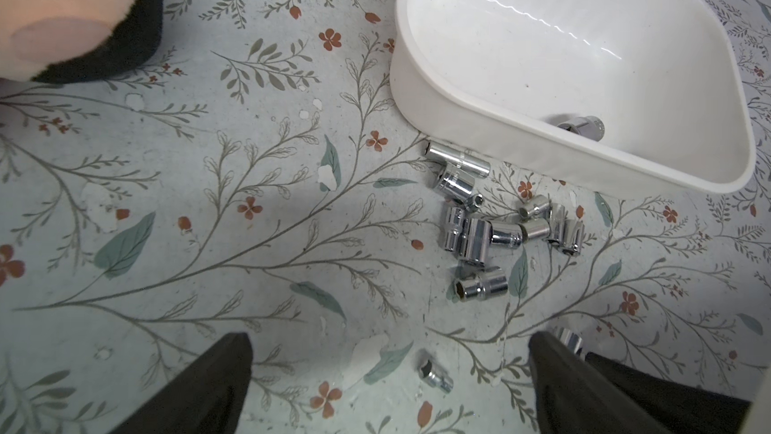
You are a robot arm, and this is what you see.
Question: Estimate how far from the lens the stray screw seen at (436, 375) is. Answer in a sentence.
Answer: It's roughly 163 mm from the lens.

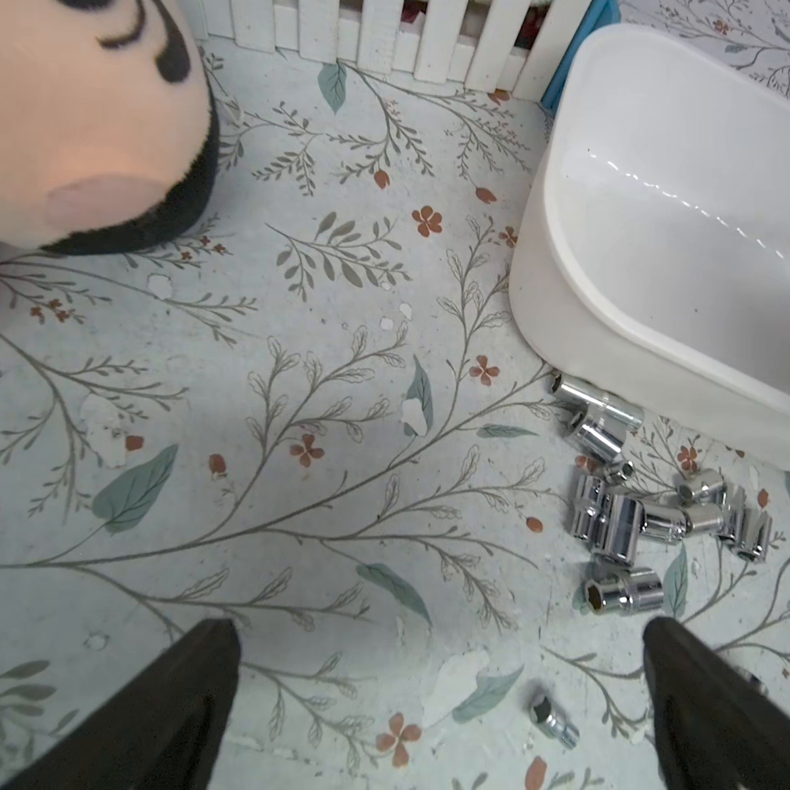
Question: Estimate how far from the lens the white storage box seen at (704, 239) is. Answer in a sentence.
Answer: It's roughly 261 mm from the lens.

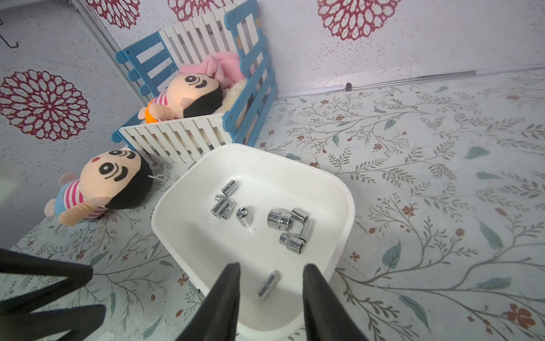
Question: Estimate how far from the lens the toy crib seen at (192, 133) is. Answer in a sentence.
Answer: It's roughly 370 mm from the lens.

